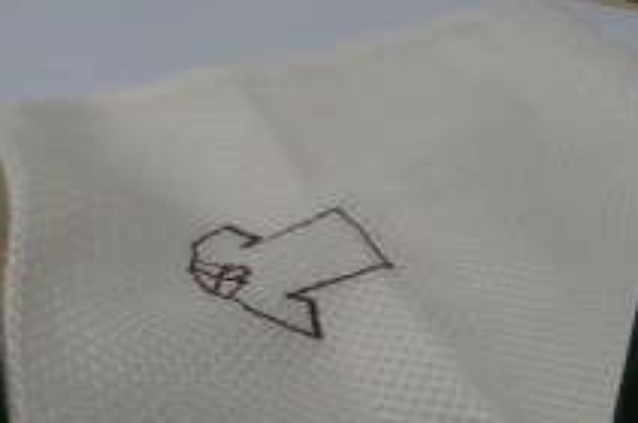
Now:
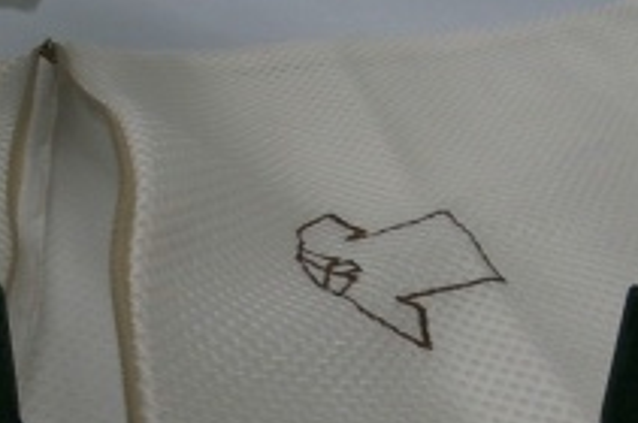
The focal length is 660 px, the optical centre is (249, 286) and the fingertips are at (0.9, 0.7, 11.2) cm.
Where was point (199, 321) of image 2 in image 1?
[79, 335]
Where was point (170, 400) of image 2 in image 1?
[41, 408]
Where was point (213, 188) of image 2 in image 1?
[96, 213]
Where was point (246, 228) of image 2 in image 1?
[133, 246]
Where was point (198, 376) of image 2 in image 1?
[73, 384]
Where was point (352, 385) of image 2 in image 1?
[238, 379]
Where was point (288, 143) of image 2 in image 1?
[186, 164]
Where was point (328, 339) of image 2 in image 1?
[213, 340]
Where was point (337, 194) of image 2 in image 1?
[231, 206]
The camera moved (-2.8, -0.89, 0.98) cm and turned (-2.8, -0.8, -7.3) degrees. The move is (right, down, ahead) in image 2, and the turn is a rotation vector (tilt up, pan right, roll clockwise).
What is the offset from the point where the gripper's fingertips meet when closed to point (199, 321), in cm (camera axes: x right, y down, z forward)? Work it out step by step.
Match in image 1: (79, 335)
Lens distortion: small
Corrected for the turn = (79, 335) rotated by (2.8, 0.8, 7.3) degrees = (86, 281)
Disparity in x = 86 - 199 = -113 px
Pixels from centre = 86 - 249 = -163 px
Depth = (focal length * move right - pixels from centre * move ahead) / disparity = (660 * (-2.8) - (-163) * 0.98) / (-113) = (-1848 - (-159.74)) / (-113) = -1688.26 / (-113) = 14.9 cm
Right of the camera = (x - centre x) * depth / focal length = (199 - 249) * 14.9 / 660 = -1.1 cm
Down from the camera = (y - centre y) * depth / focal length = (321 - 286) * 14.9 / 660 = 0.8 cm
From the fingertips = (right, down, depth) - fingertips = (-1.1, 0.8, 14.9) - (0.9, 0.7, 11.2) = (-2.0, 0.1, 3.7) cm
Would the fingertips close on that exact spot? no
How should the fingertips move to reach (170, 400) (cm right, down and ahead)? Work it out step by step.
Match in image 1: (41, 408)
Lens distortion: small
Corrected for the turn = (41, 408) rotated by (2.8, 0.8, 7.3) degrees = (41, 348)
Disparity in x = 41 - 170 = -129 px
Pixels from centre = 41 - 249 = -208 px
Depth = (focal length * move right - pixels from centre * move ahead) / disparity = (660 * (-2.8) - (-208) * 0.98) / (-129) = (-1848 - (-203.84)) / (-129) = -1644.16 / (-129) = 12.7 cm
Right of the camera = (x - centre x) * depth / focal length = (170 - 249) * 12.7 / 660 = -1.5 cm
Down from the camera = (y - centre y) * depth / focal length = (400 - 286) * 12.7 / 660 = 2.2 cm
From the fingertips = (right, down, depth) - fingertips = (-1.5, 2.2, 12.7) - (0.9, 0.7, 11.2) = (-2.4, 1.5, 1.5) cm
Would the fingertips close on that exact spot? no
